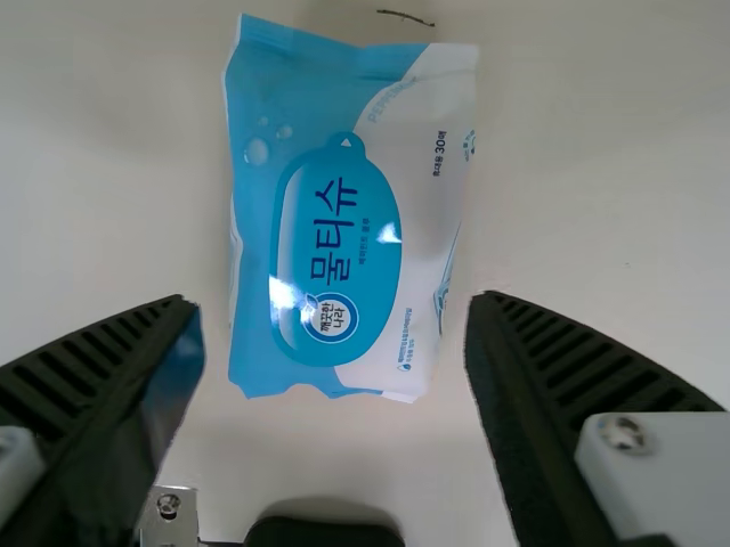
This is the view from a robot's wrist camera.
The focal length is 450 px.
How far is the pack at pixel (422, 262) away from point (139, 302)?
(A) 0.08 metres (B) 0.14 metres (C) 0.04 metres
B
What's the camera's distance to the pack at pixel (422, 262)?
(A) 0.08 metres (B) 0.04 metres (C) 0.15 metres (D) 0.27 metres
C
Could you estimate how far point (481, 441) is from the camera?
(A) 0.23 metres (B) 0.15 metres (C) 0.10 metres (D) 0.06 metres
A
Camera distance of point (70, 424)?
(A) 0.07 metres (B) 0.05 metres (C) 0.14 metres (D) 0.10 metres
A
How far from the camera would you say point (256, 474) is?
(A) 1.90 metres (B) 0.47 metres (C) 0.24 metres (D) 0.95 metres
C
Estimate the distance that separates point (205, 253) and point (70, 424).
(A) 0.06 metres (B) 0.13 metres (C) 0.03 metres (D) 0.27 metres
B
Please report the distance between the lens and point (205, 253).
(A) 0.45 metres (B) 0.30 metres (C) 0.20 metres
C
